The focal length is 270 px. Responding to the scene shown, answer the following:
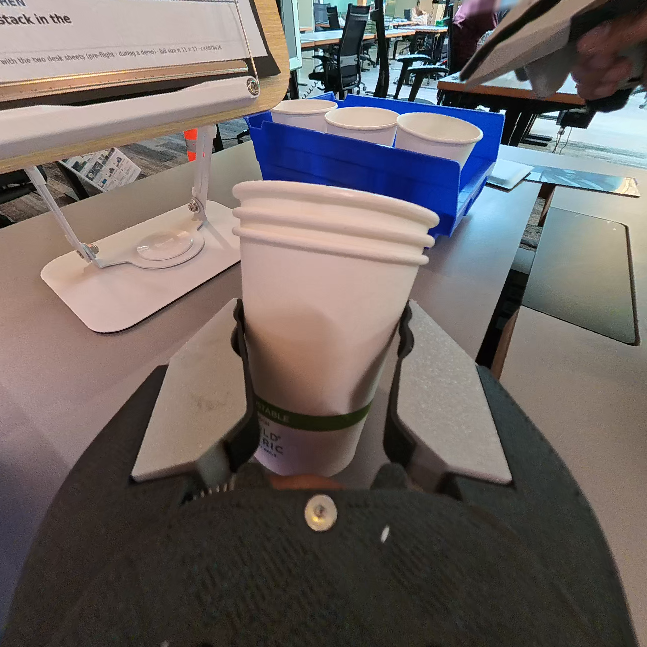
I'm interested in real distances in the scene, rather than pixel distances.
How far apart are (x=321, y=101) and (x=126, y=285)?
342 millimetres

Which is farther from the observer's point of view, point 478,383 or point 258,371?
point 258,371

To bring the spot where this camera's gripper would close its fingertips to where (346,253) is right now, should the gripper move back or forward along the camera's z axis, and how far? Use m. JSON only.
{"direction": "back", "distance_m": 0.066}

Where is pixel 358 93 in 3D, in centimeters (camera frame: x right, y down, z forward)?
(48.5, -323.5, 381.3)

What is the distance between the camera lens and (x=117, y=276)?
11.52 inches

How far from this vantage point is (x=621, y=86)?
0.23 m

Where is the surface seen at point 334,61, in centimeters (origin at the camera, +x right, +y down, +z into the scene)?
(12.2, -302.6, 313.2)

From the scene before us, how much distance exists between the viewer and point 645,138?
290.8cm

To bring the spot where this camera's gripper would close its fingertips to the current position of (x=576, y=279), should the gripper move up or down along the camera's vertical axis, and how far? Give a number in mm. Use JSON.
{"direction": "up", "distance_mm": 34}

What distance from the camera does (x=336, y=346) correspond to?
102 millimetres

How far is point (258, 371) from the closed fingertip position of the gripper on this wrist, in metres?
0.06

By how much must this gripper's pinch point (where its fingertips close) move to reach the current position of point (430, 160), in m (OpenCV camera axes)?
(0.103, -0.142, 0.109)

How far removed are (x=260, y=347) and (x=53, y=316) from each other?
277 millimetres

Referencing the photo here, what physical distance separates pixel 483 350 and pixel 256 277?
0.23 m

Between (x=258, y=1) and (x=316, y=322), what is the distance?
322mm

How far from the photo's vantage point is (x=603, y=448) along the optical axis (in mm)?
183

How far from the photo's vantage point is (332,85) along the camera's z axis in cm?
325.4

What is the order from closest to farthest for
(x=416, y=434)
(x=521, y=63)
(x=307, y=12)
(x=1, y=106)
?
(x=416, y=434), (x=1, y=106), (x=521, y=63), (x=307, y=12)

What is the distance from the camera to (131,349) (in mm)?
235

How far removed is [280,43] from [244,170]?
0.26 m

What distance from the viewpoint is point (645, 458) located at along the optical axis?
17.8cm

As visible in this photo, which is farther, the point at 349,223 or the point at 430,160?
the point at 430,160

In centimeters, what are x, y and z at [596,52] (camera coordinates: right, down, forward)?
(21.3, -21.2, 21.2)

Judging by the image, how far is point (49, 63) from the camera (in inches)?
6.30

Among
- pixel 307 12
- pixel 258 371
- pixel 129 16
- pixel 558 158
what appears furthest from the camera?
pixel 307 12

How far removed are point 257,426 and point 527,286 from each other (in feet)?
1.07

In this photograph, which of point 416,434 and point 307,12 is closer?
point 416,434
